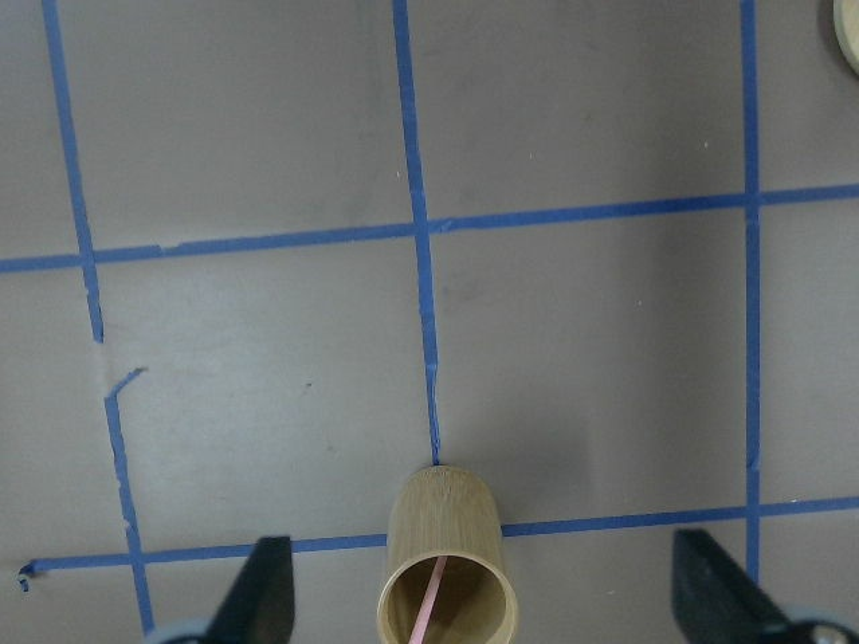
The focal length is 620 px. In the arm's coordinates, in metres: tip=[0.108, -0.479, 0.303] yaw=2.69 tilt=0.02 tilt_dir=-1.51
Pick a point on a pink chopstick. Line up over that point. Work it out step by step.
Pink chopstick: pixel (422, 623)
Spot straight below the gripper: (454, 361)
Gap right in the picture ~ -0.025 m
Gap up in the picture ~ -0.146 m
Picture right, in the arm's axes = (cos(yaw), sin(yaw)) = (cos(2.69), sin(2.69)) = (-0.900, 0.436)
Picture up, in the arm's axes = (-sin(yaw), cos(yaw)) = (-0.436, -0.900)
Move = gap right * picture right + gap up * picture up = -0.025 * (-0.900, 0.436) + (-0.146) * (-0.436, -0.900) = (0.086, 0.120) m
Target = tip + move = (0.108, -0.479) + (0.086, 0.120) = (0.194, -0.359) m
Distance to move = sqrt(0.086**2 + 0.120**2) = 0.148 m
Lined up before the move (within 0.02 m)? 0.148 >= 0.02, so no
